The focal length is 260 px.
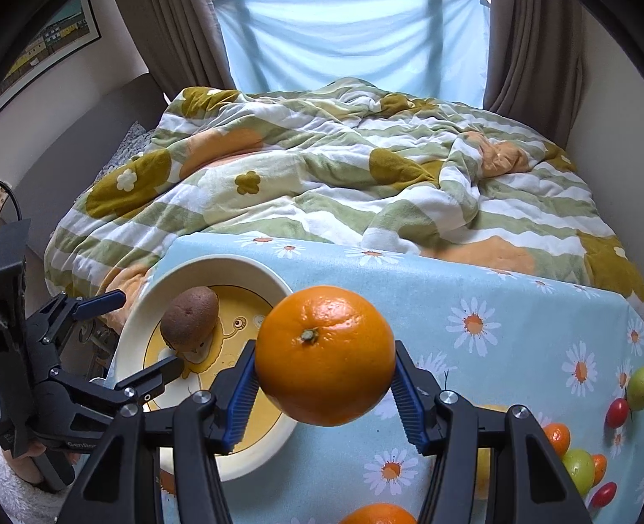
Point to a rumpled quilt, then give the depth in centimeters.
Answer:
(322, 170), 59.7 centimeters

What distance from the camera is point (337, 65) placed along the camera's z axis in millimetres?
1032

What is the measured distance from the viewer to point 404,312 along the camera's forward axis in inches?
8.44

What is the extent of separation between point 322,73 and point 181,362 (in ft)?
4.60

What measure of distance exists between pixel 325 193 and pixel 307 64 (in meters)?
0.99

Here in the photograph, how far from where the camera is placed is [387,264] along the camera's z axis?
247mm

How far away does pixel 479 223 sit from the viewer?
1.607ft

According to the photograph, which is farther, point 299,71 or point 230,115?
point 299,71

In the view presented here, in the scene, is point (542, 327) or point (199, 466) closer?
point (199, 466)

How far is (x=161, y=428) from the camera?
0.06 meters

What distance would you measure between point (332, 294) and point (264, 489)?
176mm

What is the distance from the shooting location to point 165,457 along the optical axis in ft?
0.37

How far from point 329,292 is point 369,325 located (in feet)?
0.07

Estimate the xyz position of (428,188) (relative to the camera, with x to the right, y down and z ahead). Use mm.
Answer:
(196, -138, 441)

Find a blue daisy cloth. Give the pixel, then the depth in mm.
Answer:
[491,288], 213 mm

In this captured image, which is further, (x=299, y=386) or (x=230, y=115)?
(x=230, y=115)

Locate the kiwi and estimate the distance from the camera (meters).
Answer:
(190,316), 0.194 meters

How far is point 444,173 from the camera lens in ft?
1.66

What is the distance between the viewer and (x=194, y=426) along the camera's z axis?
0.188ft

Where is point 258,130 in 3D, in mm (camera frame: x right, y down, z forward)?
(-187, -393, 689)

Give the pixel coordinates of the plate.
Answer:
(130, 330)
